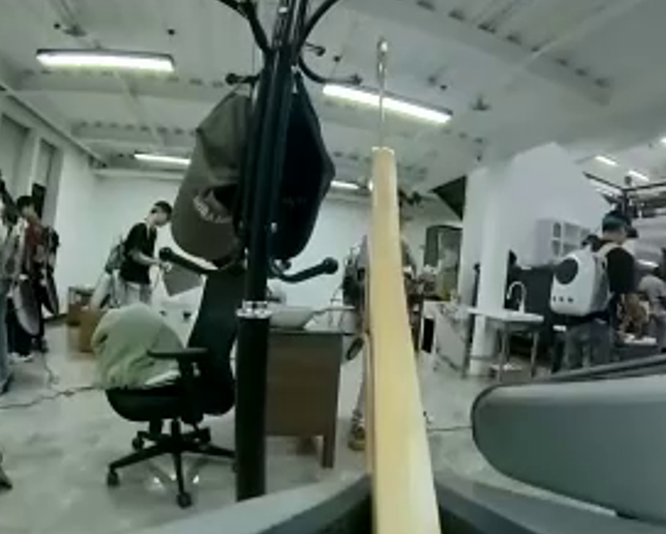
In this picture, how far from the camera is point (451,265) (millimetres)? It's 5069 millimetres away.
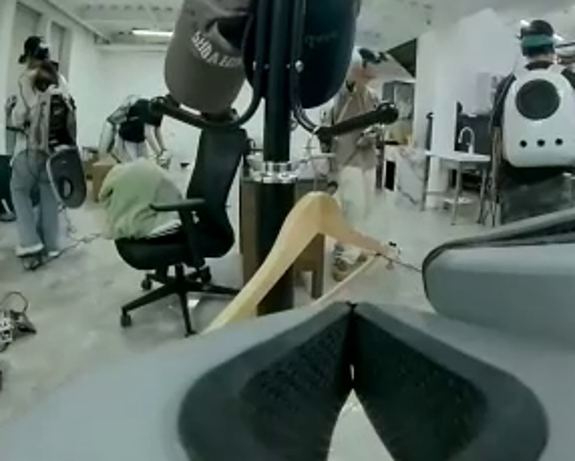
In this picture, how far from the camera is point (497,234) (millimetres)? It's 94 millimetres away.
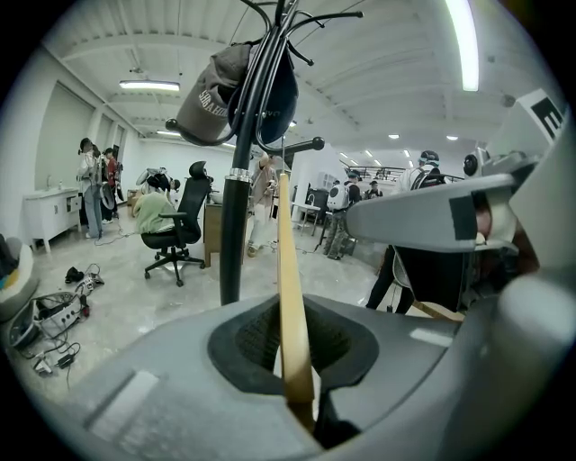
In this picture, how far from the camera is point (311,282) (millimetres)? It's 1710 millimetres away.
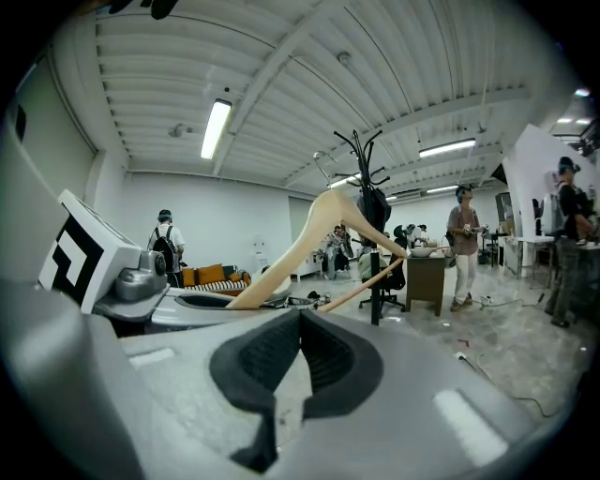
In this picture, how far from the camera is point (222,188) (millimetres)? It's 3079 millimetres away.
